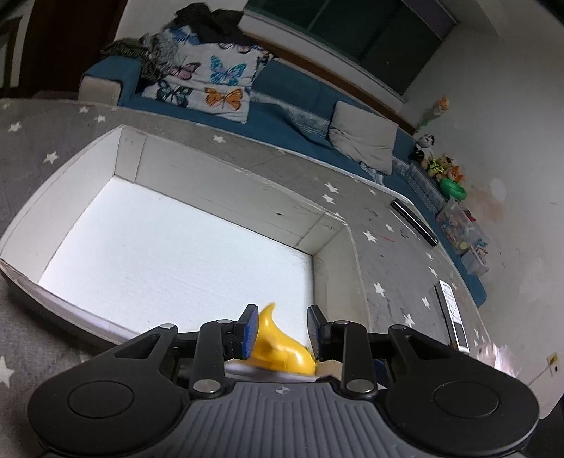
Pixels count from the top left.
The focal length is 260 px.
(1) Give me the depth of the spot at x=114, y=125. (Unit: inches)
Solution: Somewhere near 12.5 inches.
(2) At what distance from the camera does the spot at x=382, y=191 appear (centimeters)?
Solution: Estimated at 65.2 centimeters.
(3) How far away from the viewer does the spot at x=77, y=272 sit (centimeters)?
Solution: Depth: 17.1 centimeters.
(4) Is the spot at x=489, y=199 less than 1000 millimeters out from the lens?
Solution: nope
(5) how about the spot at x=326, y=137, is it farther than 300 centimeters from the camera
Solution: nope
